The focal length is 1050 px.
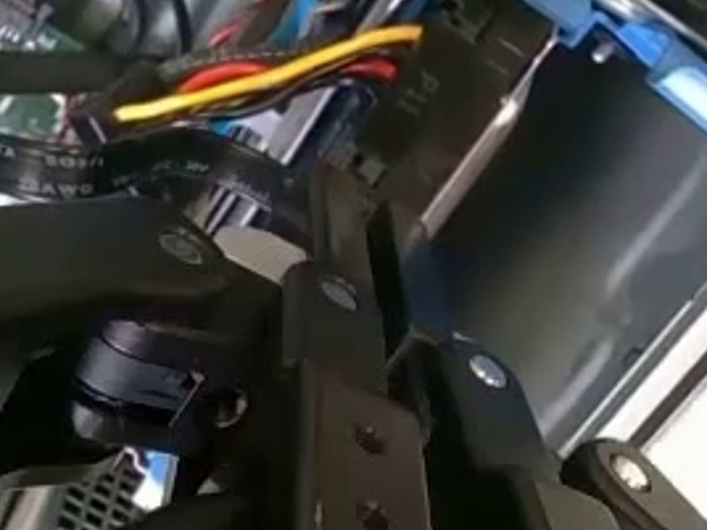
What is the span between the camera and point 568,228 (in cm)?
23.8

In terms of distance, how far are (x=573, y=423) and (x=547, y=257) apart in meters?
0.058

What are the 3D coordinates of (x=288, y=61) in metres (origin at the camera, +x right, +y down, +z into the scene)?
(-0.010, -0.031, 0.158)

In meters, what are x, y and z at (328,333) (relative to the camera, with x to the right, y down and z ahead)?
(-0.003, 0.007, 0.110)

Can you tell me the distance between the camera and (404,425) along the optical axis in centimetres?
9.7

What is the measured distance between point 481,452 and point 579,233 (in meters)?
0.134

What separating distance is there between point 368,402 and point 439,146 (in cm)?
8.3

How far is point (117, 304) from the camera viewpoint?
9.9 centimetres

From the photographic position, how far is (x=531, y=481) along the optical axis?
99 mm

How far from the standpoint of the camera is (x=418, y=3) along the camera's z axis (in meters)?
0.164

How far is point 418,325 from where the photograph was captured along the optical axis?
4.82 inches

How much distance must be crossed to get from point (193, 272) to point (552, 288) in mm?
135

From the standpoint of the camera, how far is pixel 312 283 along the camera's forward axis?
0.119 metres

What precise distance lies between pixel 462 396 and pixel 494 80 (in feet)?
0.237

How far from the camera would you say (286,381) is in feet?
0.322

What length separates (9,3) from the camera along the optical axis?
0.284m

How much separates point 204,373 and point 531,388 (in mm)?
115

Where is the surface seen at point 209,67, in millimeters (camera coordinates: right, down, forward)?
(-22, -30, 158)
